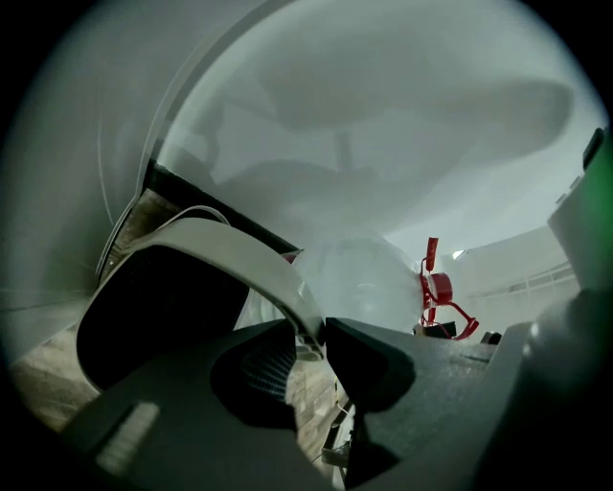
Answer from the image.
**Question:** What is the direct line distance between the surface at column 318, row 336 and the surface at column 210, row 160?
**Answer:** roughly 0.267 m

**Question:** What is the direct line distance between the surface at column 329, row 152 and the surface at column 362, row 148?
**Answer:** roughly 0.050 m

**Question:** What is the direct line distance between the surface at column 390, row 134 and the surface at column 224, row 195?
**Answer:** roughly 0.298 m

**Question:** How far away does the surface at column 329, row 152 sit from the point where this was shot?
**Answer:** It's about 0.191 m away.

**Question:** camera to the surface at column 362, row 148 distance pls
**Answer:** Depth: 0.183 m.

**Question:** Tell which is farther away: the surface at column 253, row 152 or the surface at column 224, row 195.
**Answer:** The surface at column 224, row 195 lies farther out.

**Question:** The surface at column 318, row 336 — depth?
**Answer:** The camera is 0.091 m from the surface at column 318, row 336.

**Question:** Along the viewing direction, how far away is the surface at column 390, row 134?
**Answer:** I'd estimate 0.159 m.

